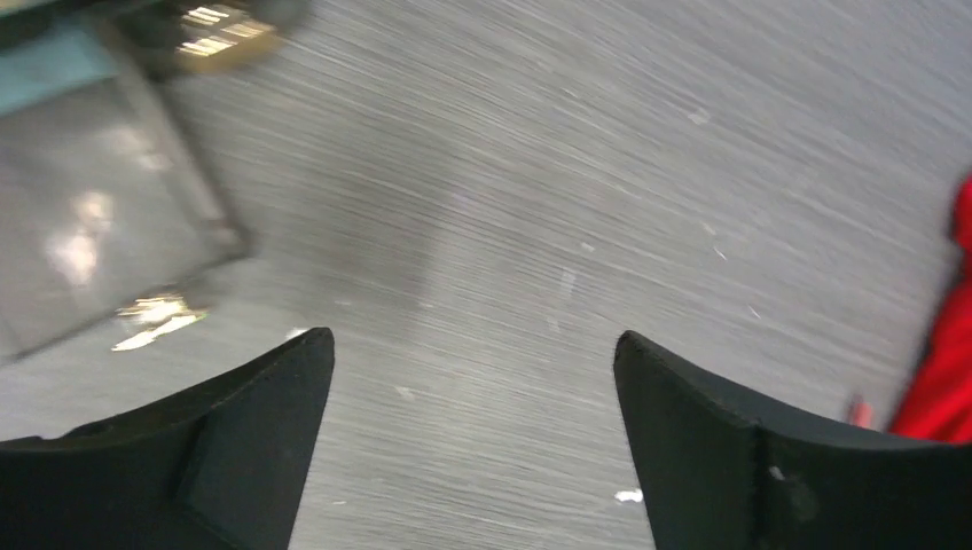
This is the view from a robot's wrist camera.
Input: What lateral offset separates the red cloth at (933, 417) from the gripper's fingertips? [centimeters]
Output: right by 32.8 centimeters
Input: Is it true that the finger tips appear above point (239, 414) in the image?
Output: yes
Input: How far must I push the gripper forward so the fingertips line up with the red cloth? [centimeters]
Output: around 6.8 centimeters
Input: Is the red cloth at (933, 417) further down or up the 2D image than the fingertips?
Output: down
